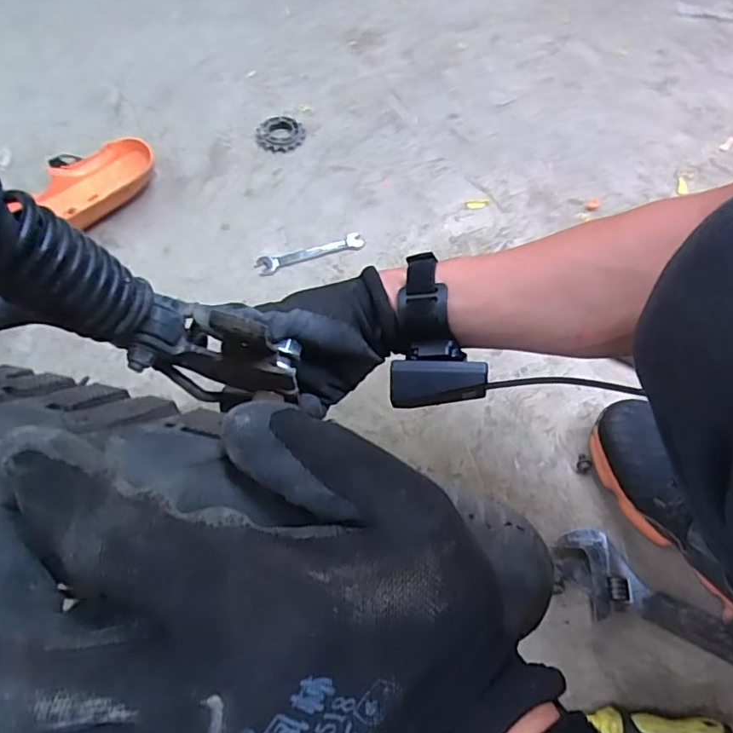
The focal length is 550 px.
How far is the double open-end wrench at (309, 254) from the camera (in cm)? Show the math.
Edge pixels: (255, 268), (364, 240)
True size across the view ~ 13.9 cm
Apparent size = sqrt((364 - 255)**2 + (268 - 240)**2) = 113 px
Depth = focal length * true size / apparent size = 550 * 13.9 / 113 = 67.7 cm
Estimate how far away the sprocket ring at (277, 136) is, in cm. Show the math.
Edge pixels: (255, 134), (305, 134)
True size across the view ~ 7.1 cm
Apparent size = 305 - 255 = 50 px
Depth = focal length * true size / apparent size = 550 * 7.1 / 50 = 78.1 cm
